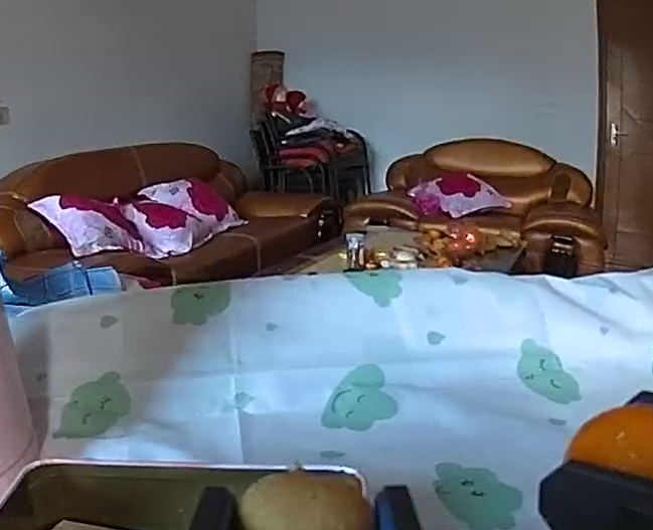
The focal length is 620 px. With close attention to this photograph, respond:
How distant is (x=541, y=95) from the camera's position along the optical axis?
4.10m

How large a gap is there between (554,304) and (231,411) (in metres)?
0.27

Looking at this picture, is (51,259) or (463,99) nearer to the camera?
(51,259)

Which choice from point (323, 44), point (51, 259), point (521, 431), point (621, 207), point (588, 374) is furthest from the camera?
point (323, 44)

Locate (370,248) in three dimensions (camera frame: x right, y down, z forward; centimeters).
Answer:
(16.3, -6.0, 227.4)

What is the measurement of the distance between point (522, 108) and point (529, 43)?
0.48 m

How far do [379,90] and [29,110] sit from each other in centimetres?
259.5

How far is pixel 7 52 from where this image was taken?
8.531ft

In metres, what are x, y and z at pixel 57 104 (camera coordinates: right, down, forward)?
(-1.387, -0.881, 2.945)

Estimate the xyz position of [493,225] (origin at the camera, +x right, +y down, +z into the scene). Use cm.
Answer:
(90.7, -22.7, 327.6)

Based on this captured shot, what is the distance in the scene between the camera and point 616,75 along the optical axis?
389.0 cm

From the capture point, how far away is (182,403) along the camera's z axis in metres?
0.39

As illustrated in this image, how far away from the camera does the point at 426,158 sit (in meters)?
4.08

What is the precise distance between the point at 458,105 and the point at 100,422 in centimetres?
429.4

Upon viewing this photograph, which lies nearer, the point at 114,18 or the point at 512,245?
the point at 512,245

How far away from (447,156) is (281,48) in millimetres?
1682

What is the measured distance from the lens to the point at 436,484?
303 mm

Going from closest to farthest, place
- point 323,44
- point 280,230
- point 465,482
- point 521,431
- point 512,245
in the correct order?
point 465,482
point 521,431
point 512,245
point 280,230
point 323,44

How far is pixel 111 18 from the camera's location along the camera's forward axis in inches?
128.28

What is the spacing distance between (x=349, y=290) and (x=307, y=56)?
4523 mm

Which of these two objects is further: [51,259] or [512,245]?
[512,245]

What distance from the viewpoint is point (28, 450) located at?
314 mm

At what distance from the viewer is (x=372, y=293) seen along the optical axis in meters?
0.46
